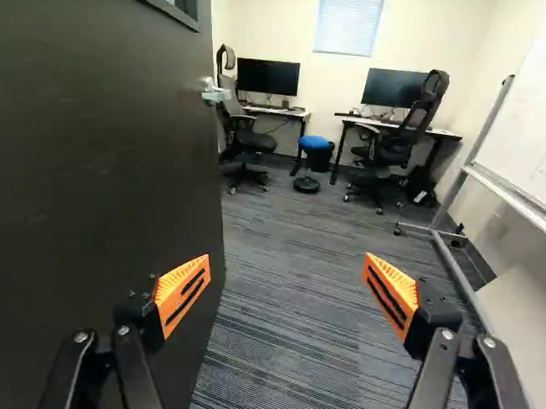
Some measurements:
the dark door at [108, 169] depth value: 13.0 in
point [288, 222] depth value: 71.8 in
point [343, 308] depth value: 44.2 in
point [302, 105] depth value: 112.8 in
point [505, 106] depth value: 46.8 in
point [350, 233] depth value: 69.1 in
